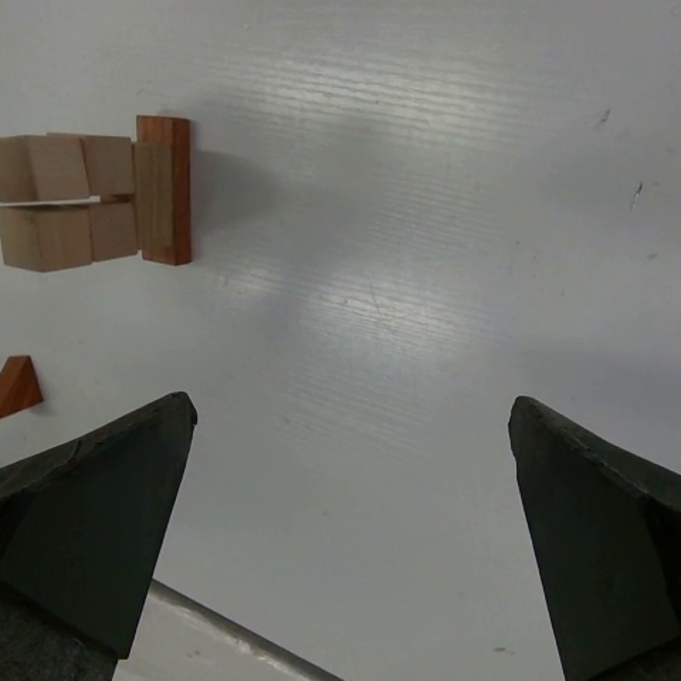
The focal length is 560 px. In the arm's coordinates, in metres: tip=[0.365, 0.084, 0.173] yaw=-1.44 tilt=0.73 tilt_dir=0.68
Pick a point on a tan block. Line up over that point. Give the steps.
Tan block: pixel (43, 237)
Spot straight below the gripper: (492, 298)
Gap right in the picture: about -0.194 m
Gap up in the picture: about 0.033 m
Picture right, in the arm's axes = (cos(yaw), sin(yaw)) = (cos(-1.44), sin(-1.44)) = (0.130, -0.991)
Picture up, in the arm's axes = (-sin(yaw), cos(yaw)) = (0.991, 0.130)
Move = gap right * picture right + gap up * picture up = -0.194 * (0.130, -0.991) + 0.033 * (0.991, 0.130) = (0.007, 0.197) m
New position = tip + move = (0.365, 0.084) + (0.007, 0.197) = (0.372, 0.281) m
Length of the move = sqrt(0.007^2 + 0.197^2) = 0.197 m
Lined up already (within 0.02 m)? 0.197 >= 0.02, so no
